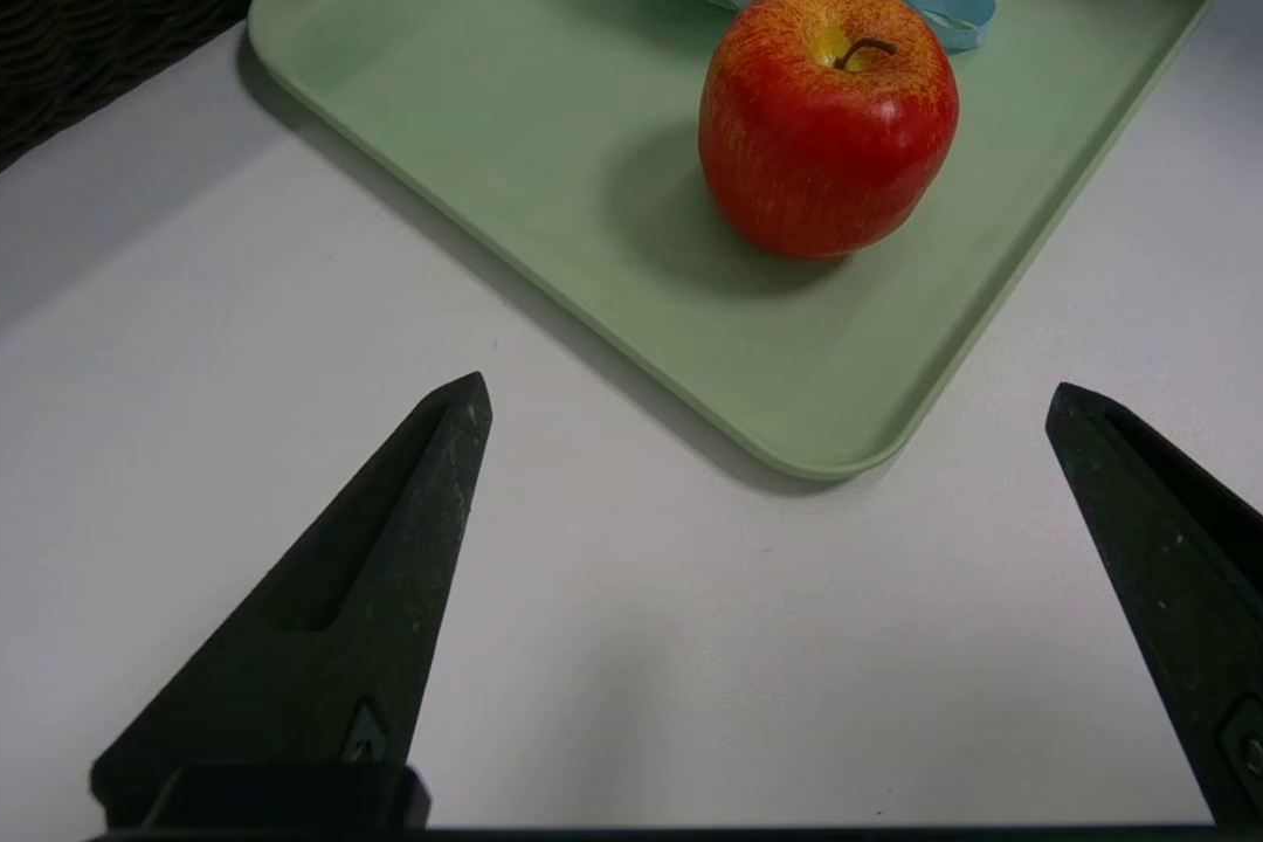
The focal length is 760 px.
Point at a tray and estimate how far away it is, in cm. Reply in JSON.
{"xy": [549, 174], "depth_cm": 26.1}
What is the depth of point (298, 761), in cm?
6.2
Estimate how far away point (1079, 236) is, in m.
0.296
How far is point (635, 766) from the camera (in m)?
0.198
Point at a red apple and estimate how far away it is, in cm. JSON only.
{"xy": [829, 128], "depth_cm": 20.5}
